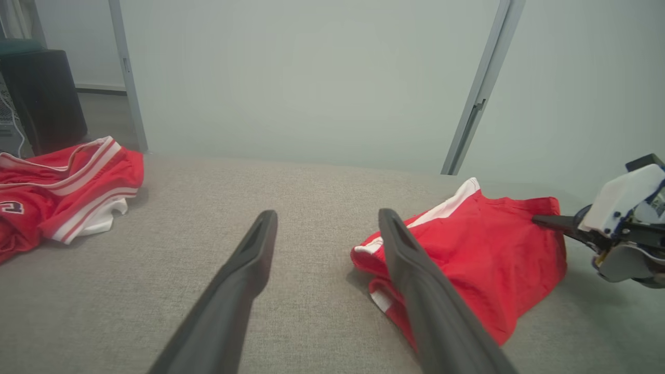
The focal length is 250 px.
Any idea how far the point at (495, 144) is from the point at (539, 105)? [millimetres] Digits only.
162
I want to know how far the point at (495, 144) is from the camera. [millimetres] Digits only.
835
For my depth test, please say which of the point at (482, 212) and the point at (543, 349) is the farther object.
point at (482, 212)
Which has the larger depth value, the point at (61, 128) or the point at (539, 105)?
point at (61, 128)
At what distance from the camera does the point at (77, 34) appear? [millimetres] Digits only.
2121
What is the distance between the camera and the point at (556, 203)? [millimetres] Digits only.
341
